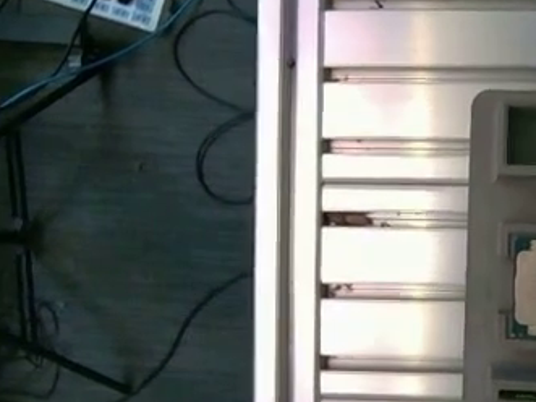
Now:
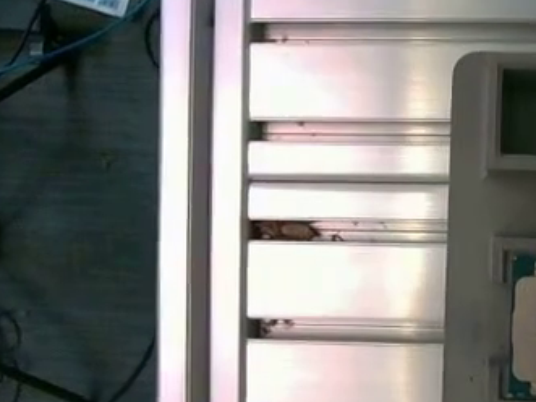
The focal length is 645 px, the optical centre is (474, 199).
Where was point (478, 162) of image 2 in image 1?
[490, 170]
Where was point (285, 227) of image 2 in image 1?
[348, 217]
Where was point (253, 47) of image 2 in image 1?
[325, 85]
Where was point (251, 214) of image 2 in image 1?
[324, 207]
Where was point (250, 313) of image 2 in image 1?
[323, 280]
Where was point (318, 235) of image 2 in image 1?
[371, 223]
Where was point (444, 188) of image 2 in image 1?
[465, 188]
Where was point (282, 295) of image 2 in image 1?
[346, 267]
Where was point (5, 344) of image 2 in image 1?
[45, 332]
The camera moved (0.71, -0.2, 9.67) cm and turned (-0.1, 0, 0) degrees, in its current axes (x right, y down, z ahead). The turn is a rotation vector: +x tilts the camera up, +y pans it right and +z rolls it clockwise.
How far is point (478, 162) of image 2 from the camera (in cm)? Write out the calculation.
In image 1: (490, 170)
Lens distortion: small
With the camera's turn undone = (490, 170) rotated by (0.1, 0, 0) degrees = (490, 169)
Parallax in x = 490 − 478 = 12 px
Pixels from centre = 490 − 474 = 16 px
Depth = (focal length × move right − pixels from centre × move ahead) ÷ parallax = (645 × 0.71 − 16 × 9.67) ÷ 12 = (457.95 − 154.72) ÷ 12 = 303.23 ÷ 12 = 25.3 cm
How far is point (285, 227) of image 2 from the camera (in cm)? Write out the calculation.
In image 1: (348, 217)
Lens distortion: small
With the camera's turn undone = (348, 217) rotated by (0.1, 0, 0) degrees = (348, 216)
Parallax in x = 348 − 285 = 63 px
Pixels from centre = 348 − 474 = -126 px
Depth = (focal length × move right − pixels from centre × move ahead) ÷ parallax = (645 × 0.71 − (-126) × 9.67) ÷ 63 = (457.95 − (-1218.42)) ÷ 63 = 1676.37 ÷ 63 = 26.6 cm
